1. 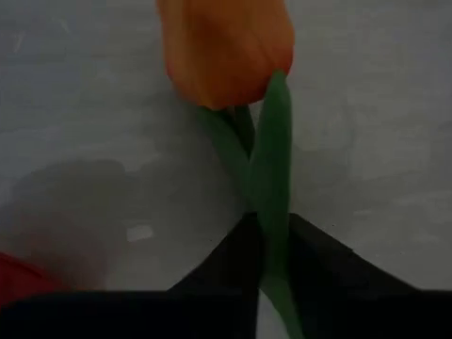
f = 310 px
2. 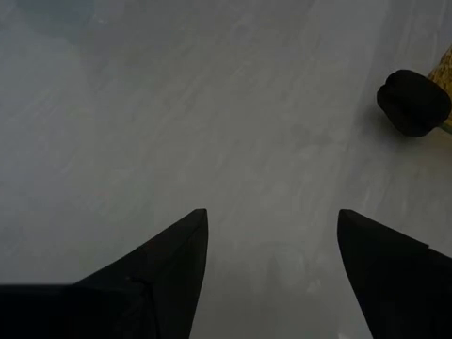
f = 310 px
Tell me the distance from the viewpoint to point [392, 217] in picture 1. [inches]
About 4.6 inches.

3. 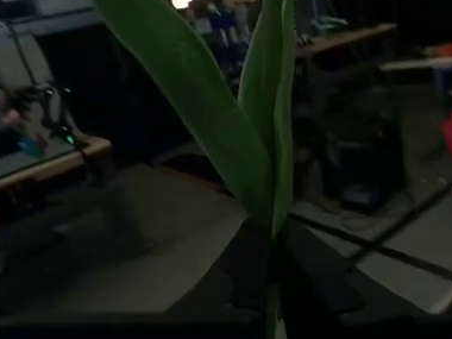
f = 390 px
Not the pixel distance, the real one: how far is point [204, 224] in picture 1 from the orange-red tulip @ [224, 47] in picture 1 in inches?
About 2.4 inches.

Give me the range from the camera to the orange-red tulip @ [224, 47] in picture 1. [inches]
About 2.8 inches.

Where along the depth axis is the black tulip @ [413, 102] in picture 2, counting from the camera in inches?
About 7.0 inches.

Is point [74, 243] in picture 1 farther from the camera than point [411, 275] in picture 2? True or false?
True.

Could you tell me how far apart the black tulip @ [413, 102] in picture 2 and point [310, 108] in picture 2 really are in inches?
About 2.6 inches.

